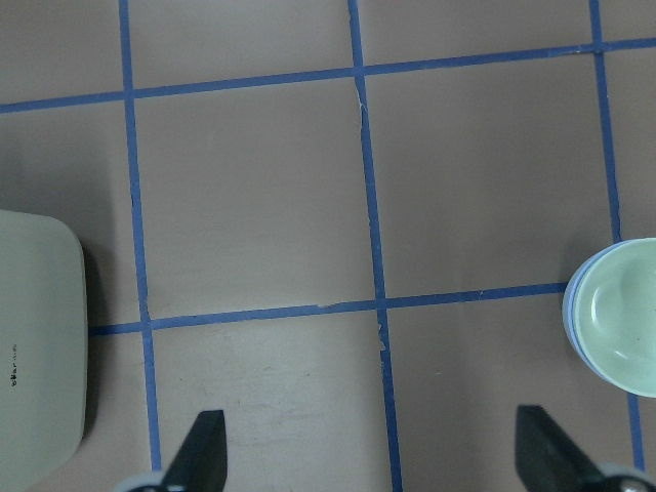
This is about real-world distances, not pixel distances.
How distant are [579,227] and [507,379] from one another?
0.17m

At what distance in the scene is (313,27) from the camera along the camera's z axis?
49.4cm

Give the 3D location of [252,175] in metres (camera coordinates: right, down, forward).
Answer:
(-0.081, -0.075, 0.491)

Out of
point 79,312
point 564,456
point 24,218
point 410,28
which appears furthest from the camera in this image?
point 410,28

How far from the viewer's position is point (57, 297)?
1.420 ft

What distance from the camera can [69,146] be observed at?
19.57 inches

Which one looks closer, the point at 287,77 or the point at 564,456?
the point at 564,456

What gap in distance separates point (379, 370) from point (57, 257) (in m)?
0.33

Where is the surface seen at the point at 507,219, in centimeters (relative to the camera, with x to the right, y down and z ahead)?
(18.0, -2.9, 48.4)

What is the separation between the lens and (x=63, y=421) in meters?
0.44

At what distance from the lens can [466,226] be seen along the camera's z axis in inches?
19.07

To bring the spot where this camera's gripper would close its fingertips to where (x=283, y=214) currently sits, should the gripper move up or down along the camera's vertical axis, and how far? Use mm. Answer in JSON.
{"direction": "up", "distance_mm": 92}

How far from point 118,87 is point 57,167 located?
10.5 centimetres

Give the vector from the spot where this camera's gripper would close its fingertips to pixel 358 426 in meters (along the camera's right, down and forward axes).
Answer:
(0.015, 0.124, 0.320)

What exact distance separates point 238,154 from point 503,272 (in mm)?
297

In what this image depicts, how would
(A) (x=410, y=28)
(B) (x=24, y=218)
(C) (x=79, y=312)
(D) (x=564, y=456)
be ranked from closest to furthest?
(D) (x=564, y=456) → (B) (x=24, y=218) → (C) (x=79, y=312) → (A) (x=410, y=28)

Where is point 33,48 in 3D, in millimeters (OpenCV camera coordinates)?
(-315, -211, 501)

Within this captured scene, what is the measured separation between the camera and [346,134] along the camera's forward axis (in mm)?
490

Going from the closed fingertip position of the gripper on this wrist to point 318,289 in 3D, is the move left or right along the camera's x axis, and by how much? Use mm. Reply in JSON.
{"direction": "left", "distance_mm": 25}

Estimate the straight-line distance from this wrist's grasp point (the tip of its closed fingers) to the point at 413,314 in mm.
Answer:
331

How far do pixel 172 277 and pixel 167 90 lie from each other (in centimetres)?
19.5

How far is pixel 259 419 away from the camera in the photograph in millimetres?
483

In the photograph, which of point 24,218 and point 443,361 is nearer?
point 24,218

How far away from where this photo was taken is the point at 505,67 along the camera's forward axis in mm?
488

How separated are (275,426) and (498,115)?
0.39m

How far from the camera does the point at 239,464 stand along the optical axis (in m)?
0.48
